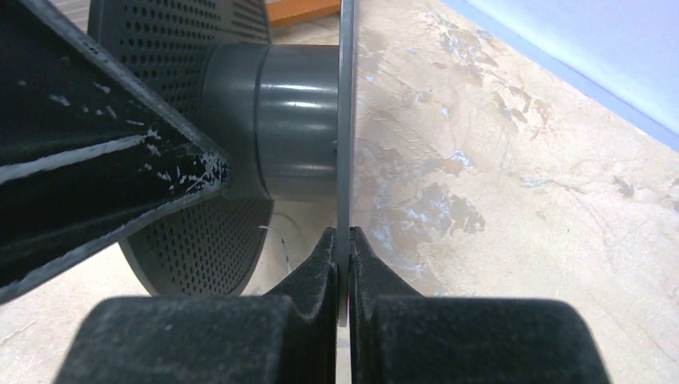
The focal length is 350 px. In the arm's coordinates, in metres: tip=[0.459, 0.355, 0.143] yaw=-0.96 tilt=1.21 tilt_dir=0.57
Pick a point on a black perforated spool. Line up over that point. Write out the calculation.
Black perforated spool: pixel (296, 120)
Spot straight below the gripper: (342, 233)
Gap right in the image ≈ -0.021 m
Gap up in the image ≈ 0.045 m
Image right, in the arm's axes = (cos(yaw), sin(yaw)) = (cos(-0.96), sin(-0.96)) = (0.574, -0.819)
Image up, in the arm's axes = (-sin(yaw), cos(yaw)) = (0.819, 0.574)
Move = gap right × image right + gap up × image up = -0.021 × (0.574, -0.819) + 0.045 × (0.819, 0.574) = (0.025, 0.043) m
New position = tip + move = (0.459, 0.355) + (0.025, 0.043) = (0.484, 0.398) m
Distance to move = √(0.025² + 0.043²) = 0.050 m
Lined up to begin with (within 0.02 m)? 0.050 ≥ 0.02, so no
